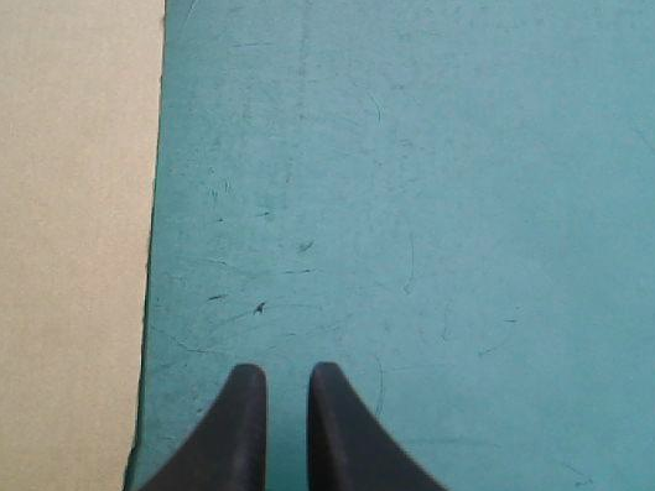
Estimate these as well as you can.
[request] The teal-green cover at x=415, y=186 sideways from the fingers: how far, in cm? Format: JSON Use signs: + is right.
[reply] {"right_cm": 6.0}
[request] Please tell me the depth of the teal-green cover at x=415, y=186 as seen from the camera. [cm] Format: JSON
[reply] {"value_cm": 26.8}
